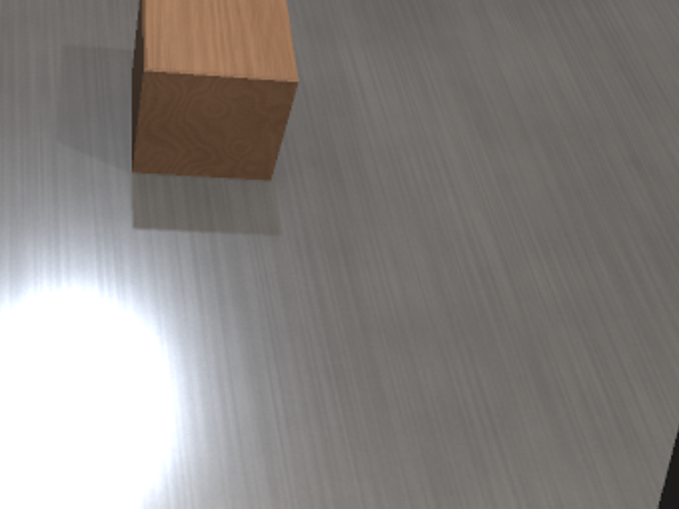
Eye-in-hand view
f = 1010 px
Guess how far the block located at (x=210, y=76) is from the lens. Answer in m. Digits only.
0.255
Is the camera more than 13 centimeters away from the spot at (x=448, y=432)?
yes
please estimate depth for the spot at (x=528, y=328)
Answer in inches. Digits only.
11.0
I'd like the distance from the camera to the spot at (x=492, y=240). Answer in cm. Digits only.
29.7
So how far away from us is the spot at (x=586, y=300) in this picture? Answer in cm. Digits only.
29.1
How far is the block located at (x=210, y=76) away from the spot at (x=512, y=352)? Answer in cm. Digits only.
10.8
